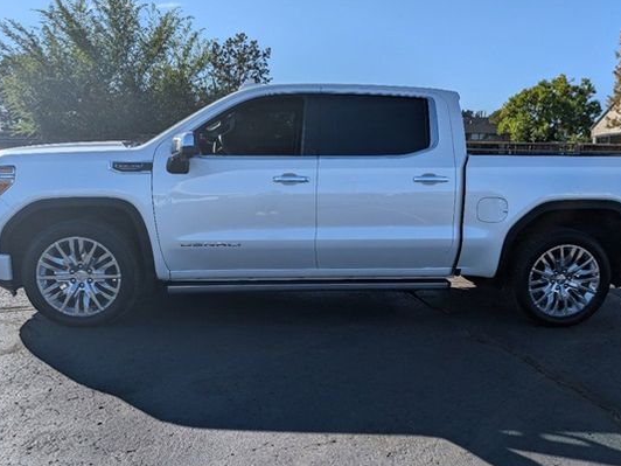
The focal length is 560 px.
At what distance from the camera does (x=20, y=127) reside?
1890 centimetres

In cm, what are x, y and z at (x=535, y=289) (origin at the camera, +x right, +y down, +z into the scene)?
(206, 51, 508)

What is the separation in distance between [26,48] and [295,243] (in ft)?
54.4

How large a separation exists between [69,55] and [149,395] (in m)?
16.5

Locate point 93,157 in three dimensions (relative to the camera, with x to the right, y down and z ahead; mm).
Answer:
(-1812, -633, 4742)

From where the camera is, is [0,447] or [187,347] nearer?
[0,447]

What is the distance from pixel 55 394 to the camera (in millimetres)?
3603

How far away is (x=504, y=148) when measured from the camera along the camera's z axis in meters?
6.24

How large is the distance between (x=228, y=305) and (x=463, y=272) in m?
2.34

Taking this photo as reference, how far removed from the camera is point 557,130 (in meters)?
49.9

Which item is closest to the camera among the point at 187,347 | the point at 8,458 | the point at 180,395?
the point at 8,458

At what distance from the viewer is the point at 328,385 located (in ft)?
12.5

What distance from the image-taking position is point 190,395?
3649mm

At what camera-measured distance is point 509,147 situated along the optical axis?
21.9 ft

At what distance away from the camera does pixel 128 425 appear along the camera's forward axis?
3242mm

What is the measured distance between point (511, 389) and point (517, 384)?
0.35 feet

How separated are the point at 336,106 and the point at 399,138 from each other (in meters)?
0.63

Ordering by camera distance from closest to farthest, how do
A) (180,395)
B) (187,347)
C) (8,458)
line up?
1. (8,458)
2. (180,395)
3. (187,347)

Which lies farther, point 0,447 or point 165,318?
point 165,318

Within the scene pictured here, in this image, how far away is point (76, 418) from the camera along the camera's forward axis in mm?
3299

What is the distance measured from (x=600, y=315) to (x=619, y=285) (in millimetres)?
516

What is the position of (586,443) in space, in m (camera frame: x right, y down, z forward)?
(1.58, 1.20, 3.13)

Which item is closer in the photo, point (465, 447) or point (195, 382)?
point (465, 447)
